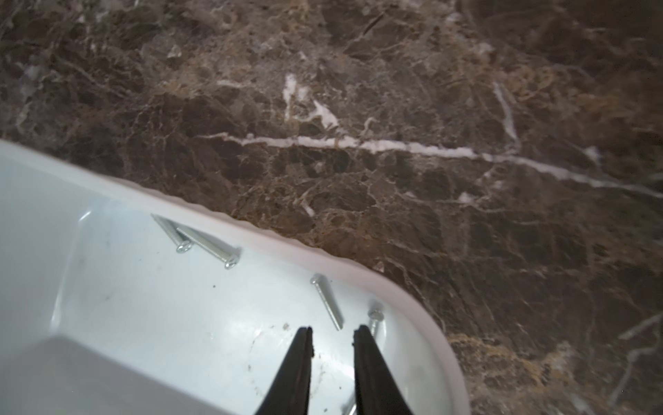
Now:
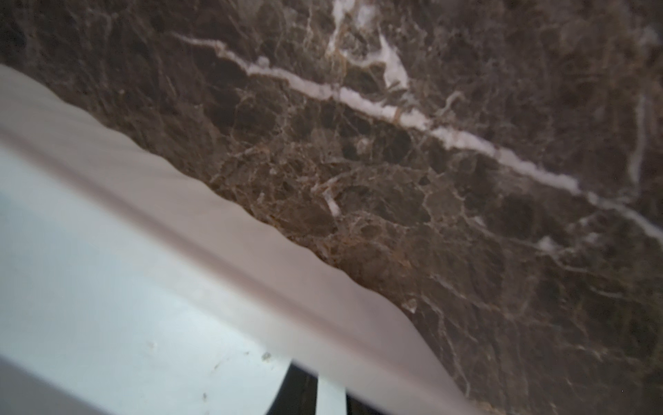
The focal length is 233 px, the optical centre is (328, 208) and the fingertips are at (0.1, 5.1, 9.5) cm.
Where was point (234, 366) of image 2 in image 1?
[265, 338]
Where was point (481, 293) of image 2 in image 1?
[428, 245]
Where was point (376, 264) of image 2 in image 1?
[347, 242]
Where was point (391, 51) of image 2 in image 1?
[322, 107]
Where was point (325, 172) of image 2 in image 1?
[299, 190]
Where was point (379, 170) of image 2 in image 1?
[333, 179]
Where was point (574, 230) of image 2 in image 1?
[482, 182]
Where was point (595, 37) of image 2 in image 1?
[449, 59]
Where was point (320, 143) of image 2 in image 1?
[292, 173]
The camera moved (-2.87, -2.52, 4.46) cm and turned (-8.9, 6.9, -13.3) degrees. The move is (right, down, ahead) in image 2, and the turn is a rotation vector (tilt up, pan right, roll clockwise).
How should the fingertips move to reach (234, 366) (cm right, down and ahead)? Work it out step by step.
Match in image 1: (265, 338)
Lens distortion: small
Corrected for the turn = (265, 338) rotated by (8.9, -6.9, 13.3) degrees = (215, 279)
Shift in y = 279 - 366 = -87 px
Pixels from centre = 279 - 208 = 71 px
Depth = (focal length * move down - pixels from centre * move ahead) / shift = (233 * (-2.52) - 71 * 4.46) / (-87) = (-587.16 - 316.66) / (-87) = -903.82 / (-87) = 10.4 cm
Right of the camera ≈ -4.2 cm
Down from the camera ≈ 6.6 cm
Offset = (right, down, depth) - fingertips = (-4.2, 6.6, 10.4) - (0.1, 5.1, 9.5) = (-4.3, 1.5, 0.9) cm
Would closing now pinch that exact spot? maybe
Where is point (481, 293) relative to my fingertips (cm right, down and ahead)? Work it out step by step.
Match in image 1: (428, 245)
Lens distortion: small
Corrected for the turn = (428, 245) rotated by (8.9, -6.9, 13.3) degrees = (389, 226)
Shift in x = 389 - 481 = -92 px
Pixels from centre = 389 - 328 = 61 px
Depth = (focal length * move right - pixels from centre * move ahead) / shift = (233 * (-2.87) - 61 * 4.46) / (-92) = (-668.71 - 272.06) / (-92) = -940.77 / (-92) = 10.2 cm
Right of the camera ≈ 6.7 cm
Down from the camera ≈ 3.5 cm
Offset = (right, down, depth) - fingertips = (6.7, 3.5, 10.2) - (0.1, 5.1, 9.5) = (6.6, -1.6, 0.7) cm
Would closing now pinch that exact spot? no
